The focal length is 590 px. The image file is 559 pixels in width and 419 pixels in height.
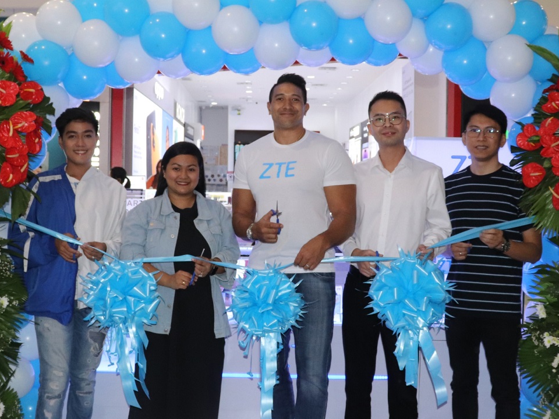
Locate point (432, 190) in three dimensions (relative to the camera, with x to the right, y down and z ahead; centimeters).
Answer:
(65, -8, 254)

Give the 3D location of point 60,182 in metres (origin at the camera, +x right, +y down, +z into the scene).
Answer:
(-0.96, -0.12, 2.61)

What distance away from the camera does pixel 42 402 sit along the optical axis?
2536 mm

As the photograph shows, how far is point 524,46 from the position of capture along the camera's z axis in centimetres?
275

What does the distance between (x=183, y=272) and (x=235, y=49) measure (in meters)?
1.18

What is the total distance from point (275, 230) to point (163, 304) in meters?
0.57

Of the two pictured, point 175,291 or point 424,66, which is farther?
point 424,66

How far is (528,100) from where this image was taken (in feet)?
9.37

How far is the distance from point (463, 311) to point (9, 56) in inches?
84.8

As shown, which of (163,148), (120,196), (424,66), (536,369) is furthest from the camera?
(163,148)

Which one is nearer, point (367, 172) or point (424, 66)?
point (367, 172)

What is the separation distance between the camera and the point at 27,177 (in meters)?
2.42

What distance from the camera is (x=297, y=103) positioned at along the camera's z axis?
251cm

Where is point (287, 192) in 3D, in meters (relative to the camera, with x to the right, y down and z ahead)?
(0.03, -0.07, 2.46)

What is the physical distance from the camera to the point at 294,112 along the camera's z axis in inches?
98.5

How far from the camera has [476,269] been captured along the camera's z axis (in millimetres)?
2615

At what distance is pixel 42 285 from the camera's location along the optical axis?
2.50 m

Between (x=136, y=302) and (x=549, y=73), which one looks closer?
(x=136, y=302)

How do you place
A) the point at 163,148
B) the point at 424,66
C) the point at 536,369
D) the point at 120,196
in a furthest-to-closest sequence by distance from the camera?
the point at 163,148
the point at 424,66
the point at 120,196
the point at 536,369

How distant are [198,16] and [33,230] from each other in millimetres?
1253

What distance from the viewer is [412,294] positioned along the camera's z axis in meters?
2.29

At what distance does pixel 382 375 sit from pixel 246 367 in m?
0.82

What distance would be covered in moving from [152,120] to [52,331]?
409 inches
